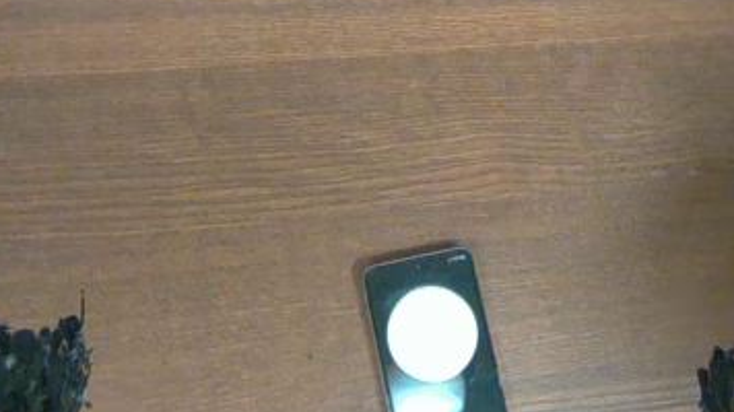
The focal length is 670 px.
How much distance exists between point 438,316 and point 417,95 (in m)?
0.147

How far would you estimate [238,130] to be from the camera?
43.6 cm

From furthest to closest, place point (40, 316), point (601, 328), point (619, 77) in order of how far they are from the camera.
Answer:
point (619, 77)
point (601, 328)
point (40, 316)

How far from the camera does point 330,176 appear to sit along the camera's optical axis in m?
0.438

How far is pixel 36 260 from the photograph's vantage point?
1.344 ft

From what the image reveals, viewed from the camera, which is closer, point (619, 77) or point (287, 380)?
point (287, 380)

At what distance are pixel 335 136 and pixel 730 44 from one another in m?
0.314

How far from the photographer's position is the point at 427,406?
418 mm

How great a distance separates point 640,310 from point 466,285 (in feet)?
0.399

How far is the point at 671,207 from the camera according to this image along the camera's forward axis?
1.511ft

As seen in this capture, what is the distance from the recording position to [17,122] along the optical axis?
421 millimetres

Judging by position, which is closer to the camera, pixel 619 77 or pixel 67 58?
pixel 67 58

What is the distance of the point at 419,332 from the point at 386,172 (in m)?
0.105

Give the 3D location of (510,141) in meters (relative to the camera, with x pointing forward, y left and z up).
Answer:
(0.455, -0.099, 0.045)

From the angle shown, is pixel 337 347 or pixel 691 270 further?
pixel 691 270

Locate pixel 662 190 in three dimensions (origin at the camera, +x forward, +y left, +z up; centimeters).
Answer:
(46.2, -21.0, 1.1)

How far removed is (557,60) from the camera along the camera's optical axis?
0.469 metres

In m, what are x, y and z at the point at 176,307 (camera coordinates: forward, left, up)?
(0.414, 0.113, -0.060)

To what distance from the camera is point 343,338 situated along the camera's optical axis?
42.2 centimetres

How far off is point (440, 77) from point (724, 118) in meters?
0.217

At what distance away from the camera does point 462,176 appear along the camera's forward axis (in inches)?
17.62

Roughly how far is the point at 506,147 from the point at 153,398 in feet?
0.885

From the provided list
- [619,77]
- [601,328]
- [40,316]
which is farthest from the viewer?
[619,77]
